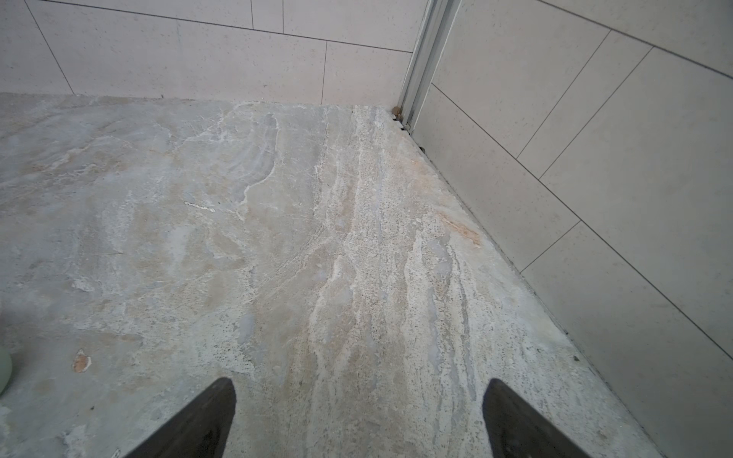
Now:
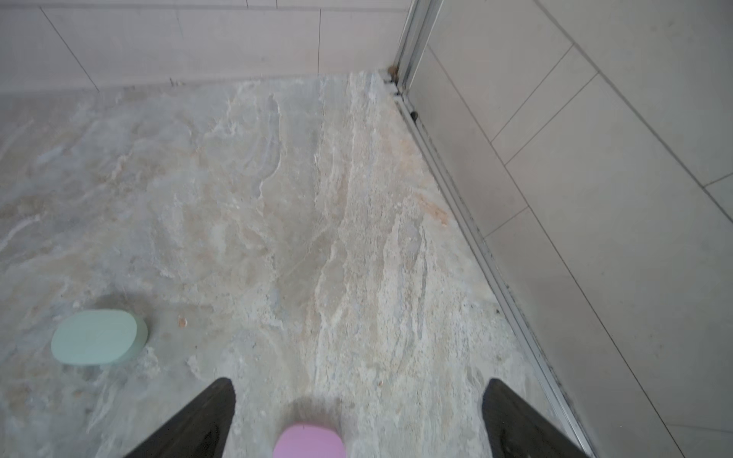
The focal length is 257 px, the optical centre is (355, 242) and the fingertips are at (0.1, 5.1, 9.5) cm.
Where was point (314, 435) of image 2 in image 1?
out of view
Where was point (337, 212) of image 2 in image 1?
[342, 223]
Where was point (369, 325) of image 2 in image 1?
[393, 376]
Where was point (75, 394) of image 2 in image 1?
out of view
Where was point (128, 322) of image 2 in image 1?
out of view
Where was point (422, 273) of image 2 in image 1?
[460, 301]
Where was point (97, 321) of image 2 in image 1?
out of view
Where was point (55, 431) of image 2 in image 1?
out of view
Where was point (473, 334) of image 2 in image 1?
[552, 393]
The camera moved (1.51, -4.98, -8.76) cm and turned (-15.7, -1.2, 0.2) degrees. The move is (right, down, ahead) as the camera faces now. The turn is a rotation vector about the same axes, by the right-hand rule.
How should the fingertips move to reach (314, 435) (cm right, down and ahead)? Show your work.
In image 1: out of view, so can't triangulate
Depth by eye ~ 23.4 cm
Right of the camera ~ -3.7 cm
Down from the camera ~ 16.3 cm
From the fingertips = (right, down, depth) - fingertips = (-3.7, 16.3, 23.4) - (0.1, 5.1, 9.5) = (-3.8, 11.2, 13.9) cm
Is that point where the fingertips would close? no
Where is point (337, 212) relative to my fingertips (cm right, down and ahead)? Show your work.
In image 1: (342, 223)
Lens distortion: small
With the camera's turn undone = (342, 223) rotated by (15.7, 1.2, -0.2) degrees = (347, 149)
Disparity in y = 149 - 212 = -63 px
Pixels from centre = 149 - 242 = -93 px
Depth = (focal length * move down - pixels from centre * move ahead) / disparity = (257 * (-4.98) - (-93) * (-8.76)) / (-63) = (-1279.86 - 814.68) / (-63) = -2094.54 / (-63) = 33.2 cm
Right of the camera ~ -2.3 cm
Down from the camera ~ -3.7 cm
From the fingertips = (right, down, depth) - fingertips = (-2.3, -3.7, 33.2) - (0.1, 5.1, 9.5) = (-2.4, -8.8, 23.7) cm
Is that point where the fingertips would close? no
